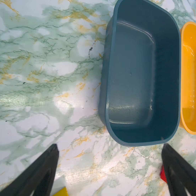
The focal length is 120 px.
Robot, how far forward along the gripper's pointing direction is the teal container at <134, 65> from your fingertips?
around 202 millimetres
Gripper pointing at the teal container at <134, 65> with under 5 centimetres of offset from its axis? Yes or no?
no
